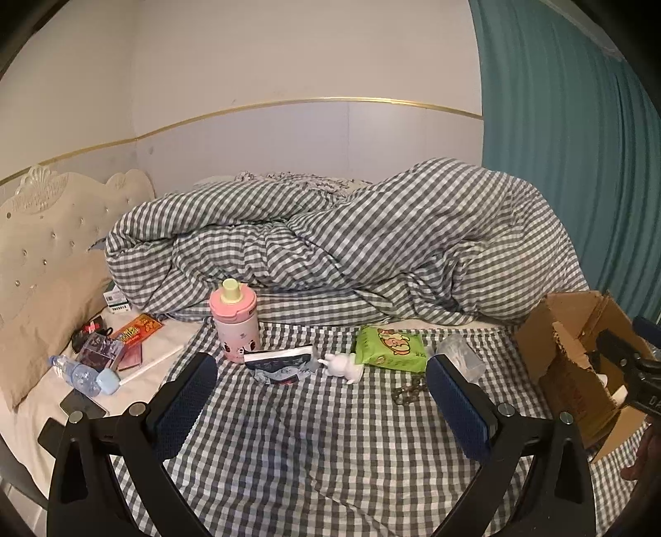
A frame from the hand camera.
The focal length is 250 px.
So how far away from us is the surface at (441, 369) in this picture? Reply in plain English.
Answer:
From where the picture was taken, the surface at (441, 369) is about 94mm away.
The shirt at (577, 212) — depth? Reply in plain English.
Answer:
This photo doesn't show any shirt.
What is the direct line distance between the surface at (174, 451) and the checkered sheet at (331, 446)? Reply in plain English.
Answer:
The actual distance between the surface at (174, 451) and the checkered sheet at (331, 446) is close to 304mm.
